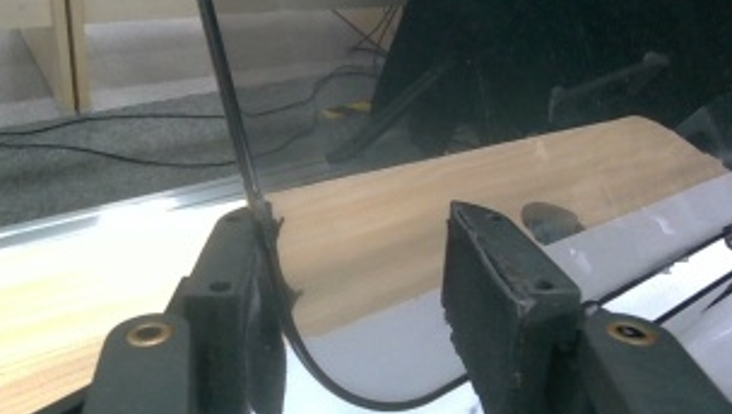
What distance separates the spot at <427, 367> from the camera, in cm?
12.1 cm

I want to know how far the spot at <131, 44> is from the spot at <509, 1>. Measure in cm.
163.2 cm

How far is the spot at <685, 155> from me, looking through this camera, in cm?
20.7 cm

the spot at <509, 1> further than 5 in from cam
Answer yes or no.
yes

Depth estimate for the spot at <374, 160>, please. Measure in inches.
5.4 in

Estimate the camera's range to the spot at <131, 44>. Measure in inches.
60.9 in

